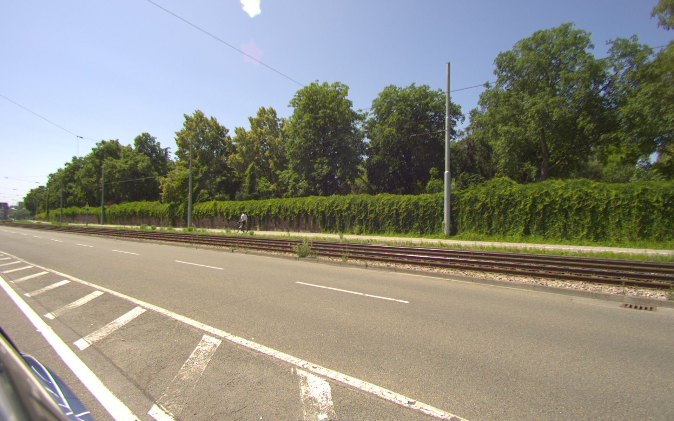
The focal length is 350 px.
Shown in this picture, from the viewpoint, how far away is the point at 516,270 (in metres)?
10.4

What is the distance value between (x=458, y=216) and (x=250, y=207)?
2065 cm

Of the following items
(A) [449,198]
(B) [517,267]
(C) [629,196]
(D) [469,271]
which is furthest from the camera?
(A) [449,198]

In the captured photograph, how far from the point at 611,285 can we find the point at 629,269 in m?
3.24

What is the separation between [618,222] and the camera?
16.1 meters

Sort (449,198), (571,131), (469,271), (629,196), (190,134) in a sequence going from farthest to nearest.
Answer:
1. (190,134)
2. (571,131)
3. (449,198)
4. (629,196)
5. (469,271)

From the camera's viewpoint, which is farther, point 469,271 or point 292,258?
point 292,258

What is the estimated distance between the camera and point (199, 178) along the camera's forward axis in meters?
43.6

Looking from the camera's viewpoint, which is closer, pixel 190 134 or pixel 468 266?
pixel 468 266

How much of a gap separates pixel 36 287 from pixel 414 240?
681 inches

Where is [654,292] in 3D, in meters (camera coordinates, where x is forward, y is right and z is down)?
(6.79, 6.25, 1.56)

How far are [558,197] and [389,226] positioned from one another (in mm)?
9956

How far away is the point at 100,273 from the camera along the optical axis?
9316 millimetres

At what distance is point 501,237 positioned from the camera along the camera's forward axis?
1917 centimetres

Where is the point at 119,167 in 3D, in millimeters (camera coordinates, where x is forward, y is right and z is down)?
(62042, -37553, -7292)

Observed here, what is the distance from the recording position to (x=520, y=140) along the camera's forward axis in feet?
71.9

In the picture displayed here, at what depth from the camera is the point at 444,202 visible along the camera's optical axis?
2154 cm

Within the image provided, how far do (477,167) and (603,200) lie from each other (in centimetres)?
2563

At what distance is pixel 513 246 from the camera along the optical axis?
16.4 metres

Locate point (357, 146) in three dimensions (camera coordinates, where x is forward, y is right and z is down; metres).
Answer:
(32.71, 2.36, -5.75)

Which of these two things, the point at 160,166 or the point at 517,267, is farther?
the point at 160,166

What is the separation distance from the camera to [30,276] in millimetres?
8848

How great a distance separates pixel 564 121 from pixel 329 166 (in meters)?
17.6
